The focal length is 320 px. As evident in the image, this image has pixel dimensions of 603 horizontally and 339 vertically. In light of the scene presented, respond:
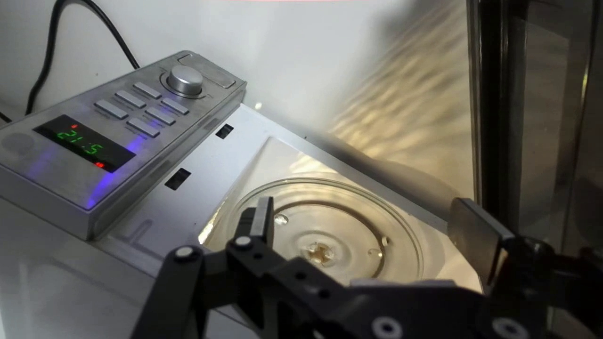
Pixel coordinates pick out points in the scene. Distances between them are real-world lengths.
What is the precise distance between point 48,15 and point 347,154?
1.350 ft

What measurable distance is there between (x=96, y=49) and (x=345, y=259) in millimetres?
428

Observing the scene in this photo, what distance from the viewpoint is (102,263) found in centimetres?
19.9

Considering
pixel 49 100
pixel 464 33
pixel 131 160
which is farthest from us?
pixel 49 100

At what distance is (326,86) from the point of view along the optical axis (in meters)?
0.368

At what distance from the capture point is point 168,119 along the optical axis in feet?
0.858

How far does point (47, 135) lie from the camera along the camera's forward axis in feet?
0.662

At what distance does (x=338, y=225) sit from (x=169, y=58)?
0.913ft

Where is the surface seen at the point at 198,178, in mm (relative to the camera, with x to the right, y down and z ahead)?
(-83, 8, 271)

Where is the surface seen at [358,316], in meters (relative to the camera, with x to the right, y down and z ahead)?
(0.014, 0.034, 0.074)

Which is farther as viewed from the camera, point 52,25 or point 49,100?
point 49,100

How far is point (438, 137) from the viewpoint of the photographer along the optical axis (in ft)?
1.214

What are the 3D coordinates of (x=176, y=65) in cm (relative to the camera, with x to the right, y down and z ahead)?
(-11.4, -9.8, 30.5)

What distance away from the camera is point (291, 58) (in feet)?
1.183

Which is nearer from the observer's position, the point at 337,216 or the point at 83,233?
the point at 83,233

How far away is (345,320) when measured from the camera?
0.073 metres

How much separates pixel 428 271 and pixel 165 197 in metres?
0.339

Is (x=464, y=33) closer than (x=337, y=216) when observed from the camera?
Yes

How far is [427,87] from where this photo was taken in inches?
13.54

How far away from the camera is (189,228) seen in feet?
0.762

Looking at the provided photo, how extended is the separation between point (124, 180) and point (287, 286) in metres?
0.161

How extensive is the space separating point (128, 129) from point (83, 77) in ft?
0.927

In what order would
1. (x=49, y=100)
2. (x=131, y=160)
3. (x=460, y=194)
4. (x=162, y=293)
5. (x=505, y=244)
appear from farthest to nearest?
(x=49, y=100) > (x=460, y=194) > (x=131, y=160) > (x=505, y=244) > (x=162, y=293)
